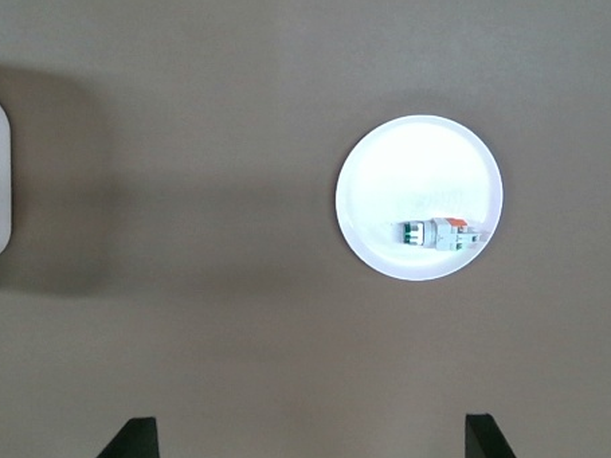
Q1. To line the hand up with the plate at 419,167, how far left or right, and how far up or down? [centimetres] A rough figure will do.
A1. 10cm to the right, 9cm up

Q2. What distance separates the plate at 419,167 from the camera? [centimetres] A rough figure will do.
A2. 58cm

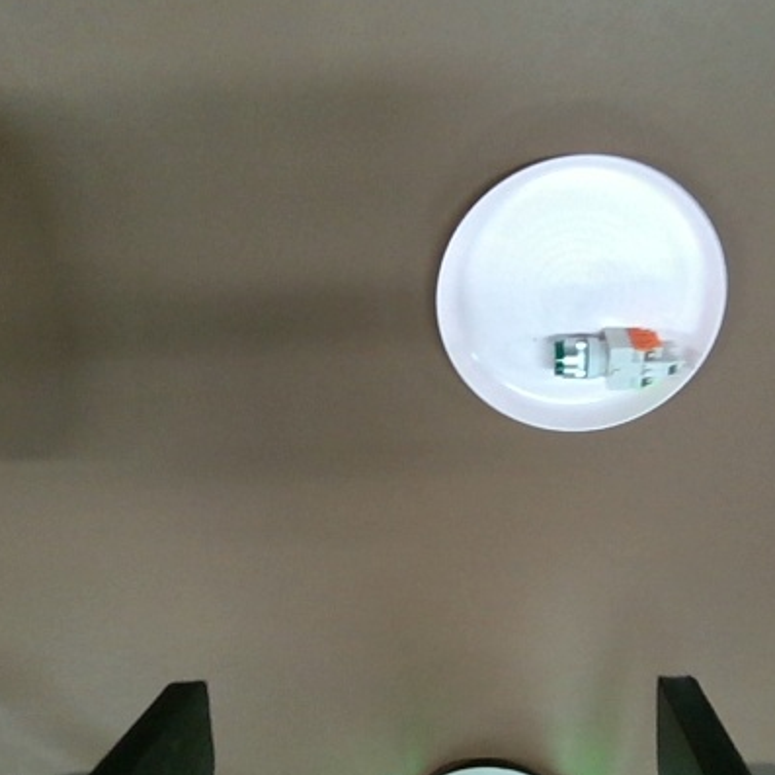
Q3. To line the hand up with the plate at 586,243, how far left or right, and how far up or down? [centimetres] A rough figure will do.
A3. 8cm to the right, 13cm up

Q4. What distance separates the plate at 586,243 from the camera? [centimetres] A rough figure will do.
A4. 48cm

